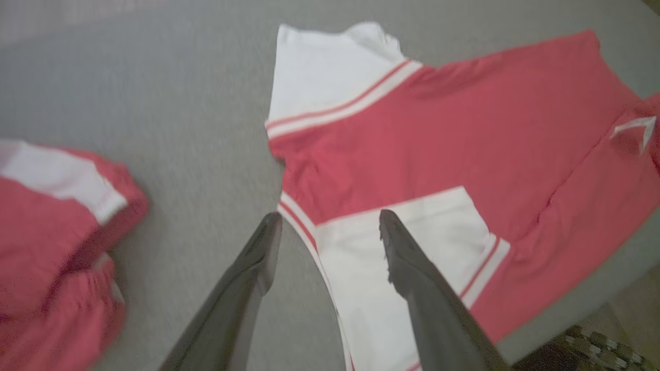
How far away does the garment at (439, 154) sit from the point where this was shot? approximately 22.0 cm
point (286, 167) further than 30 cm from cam no
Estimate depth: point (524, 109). approximately 24.6 cm
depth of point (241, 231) approximately 19.0 cm
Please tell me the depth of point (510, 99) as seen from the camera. approximately 24.9 cm
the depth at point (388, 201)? approximately 20.4 cm
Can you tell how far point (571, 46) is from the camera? approximately 28.2 cm
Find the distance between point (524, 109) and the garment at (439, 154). approximately 11.5 cm
